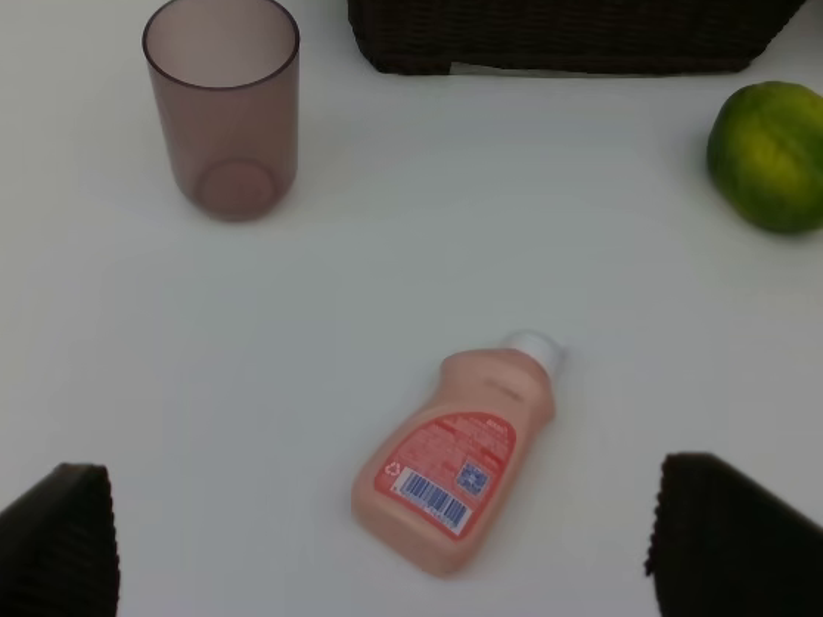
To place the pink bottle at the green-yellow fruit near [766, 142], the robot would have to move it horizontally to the right in the image.
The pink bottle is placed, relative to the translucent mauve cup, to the right in this shot.
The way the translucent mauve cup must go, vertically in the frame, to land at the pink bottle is down.
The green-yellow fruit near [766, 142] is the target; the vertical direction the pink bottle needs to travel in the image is up.
